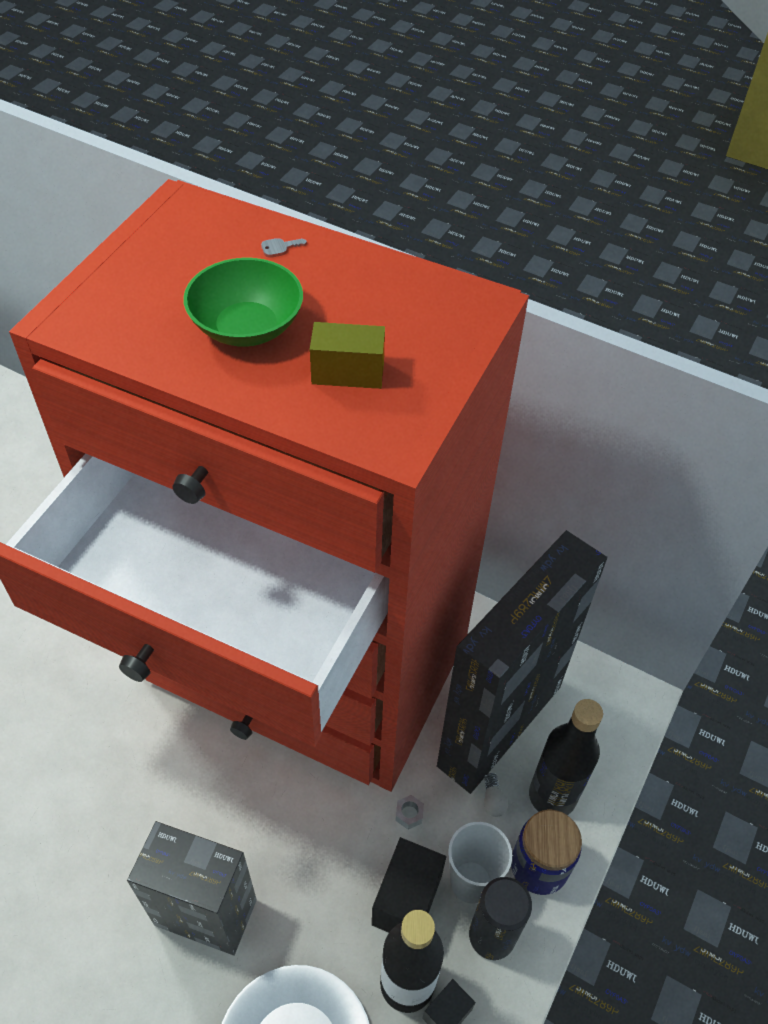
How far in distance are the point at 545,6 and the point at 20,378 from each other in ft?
11.796

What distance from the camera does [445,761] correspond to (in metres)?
1.197

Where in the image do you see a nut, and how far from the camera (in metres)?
(414, 804), 1.187 metres

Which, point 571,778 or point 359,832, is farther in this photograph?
point 359,832

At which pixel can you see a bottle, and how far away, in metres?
(411, 962), 0.930 metres

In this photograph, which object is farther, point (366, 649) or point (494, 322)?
point (366, 649)

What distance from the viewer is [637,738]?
1258 millimetres

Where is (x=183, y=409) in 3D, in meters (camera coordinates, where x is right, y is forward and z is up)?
(-0.161, 0.789, 0.082)

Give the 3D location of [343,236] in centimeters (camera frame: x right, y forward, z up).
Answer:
(-3.7, 90.4, 25.3)

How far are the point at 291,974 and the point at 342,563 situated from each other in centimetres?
46.8

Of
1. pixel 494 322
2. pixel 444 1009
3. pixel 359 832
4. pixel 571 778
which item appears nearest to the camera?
pixel 494 322

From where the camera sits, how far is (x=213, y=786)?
1.206m

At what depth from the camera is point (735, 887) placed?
2.049 m

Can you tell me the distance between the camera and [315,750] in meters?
1.185

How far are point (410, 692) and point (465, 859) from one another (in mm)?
237

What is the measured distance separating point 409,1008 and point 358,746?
276 millimetres

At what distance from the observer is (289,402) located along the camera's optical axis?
77.8 cm

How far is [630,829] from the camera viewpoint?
6.948 ft

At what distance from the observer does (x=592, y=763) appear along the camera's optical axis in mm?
1082
